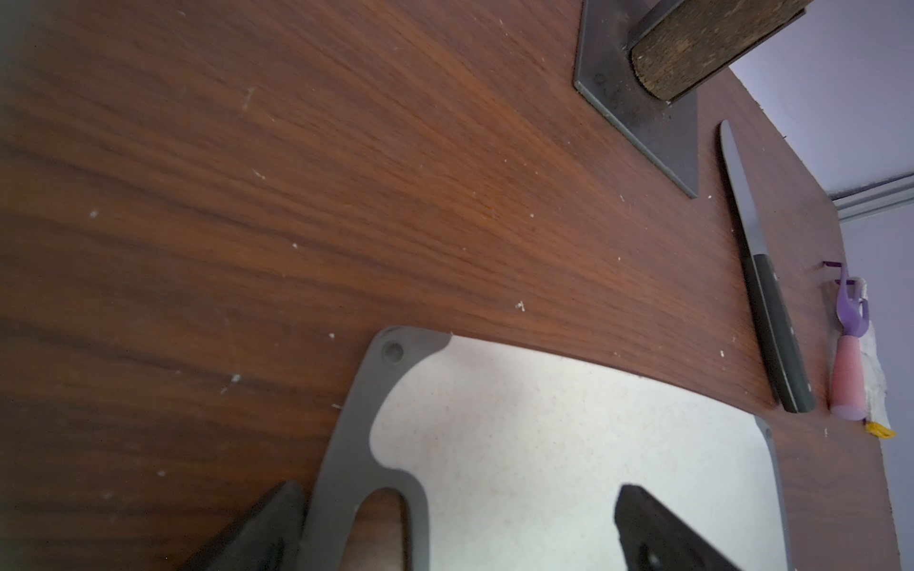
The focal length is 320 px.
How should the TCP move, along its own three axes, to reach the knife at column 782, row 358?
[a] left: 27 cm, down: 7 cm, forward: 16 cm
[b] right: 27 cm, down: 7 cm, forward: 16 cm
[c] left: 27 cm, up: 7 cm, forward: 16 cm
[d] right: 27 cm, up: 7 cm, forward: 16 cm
b
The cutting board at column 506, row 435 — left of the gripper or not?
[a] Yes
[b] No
b
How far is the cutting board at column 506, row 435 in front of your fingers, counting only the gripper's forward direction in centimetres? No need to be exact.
3 cm.
